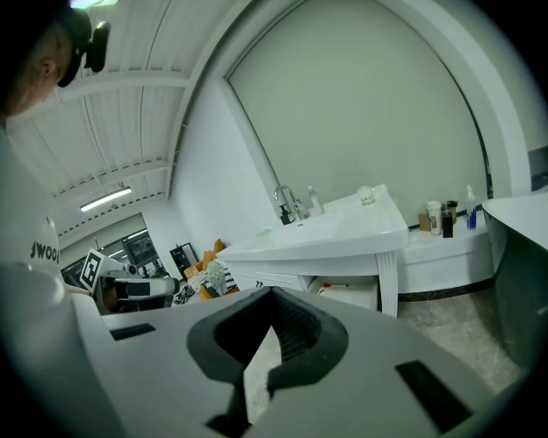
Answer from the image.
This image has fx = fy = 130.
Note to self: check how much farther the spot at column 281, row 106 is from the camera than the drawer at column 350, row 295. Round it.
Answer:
47 cm
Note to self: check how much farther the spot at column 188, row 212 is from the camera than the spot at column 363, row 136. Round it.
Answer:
192 cm
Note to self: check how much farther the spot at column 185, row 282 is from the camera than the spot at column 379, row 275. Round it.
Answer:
292 cm
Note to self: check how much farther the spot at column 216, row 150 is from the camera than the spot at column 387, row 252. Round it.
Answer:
104 cm
